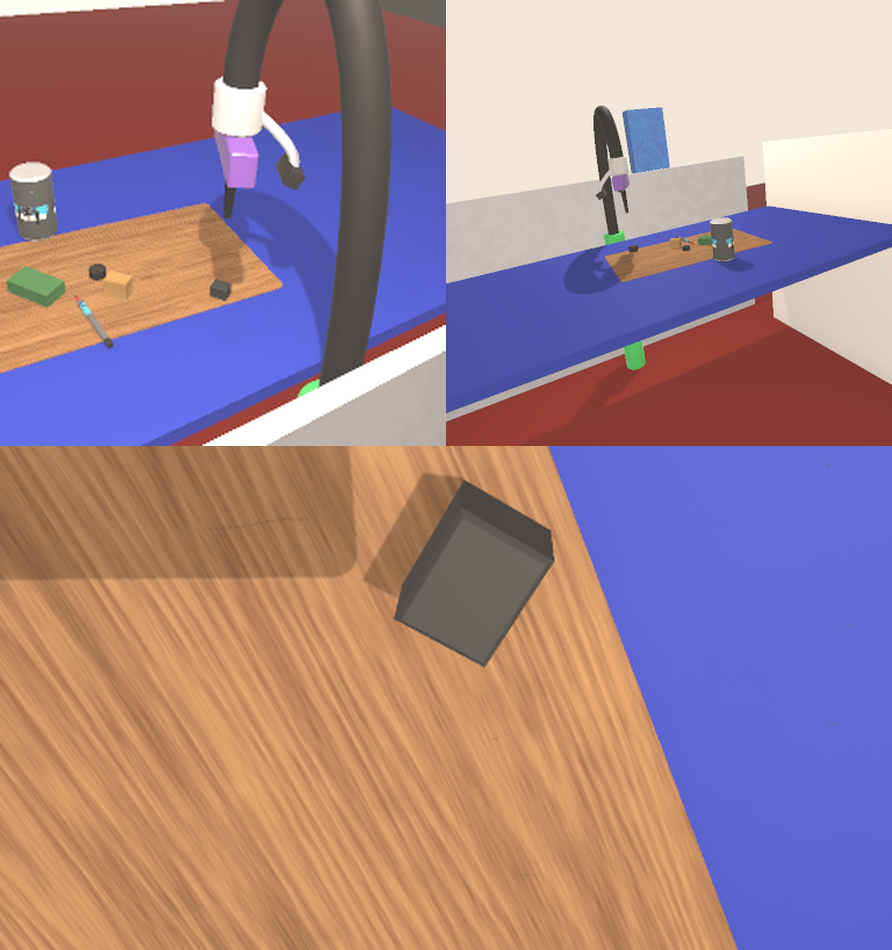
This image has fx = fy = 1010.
viewer distance to the spot at pixel (742, 863) (millimeters) = 256
larger camera distance the block at (475, 573) or the spot at pixel (55, 704) = spot at pixel (55, 704)
camera depth of the spot at pixel (9, 805) (millimeters) = 257
the spot at pixel (307, 664) distance to camera (millimeters) = 234
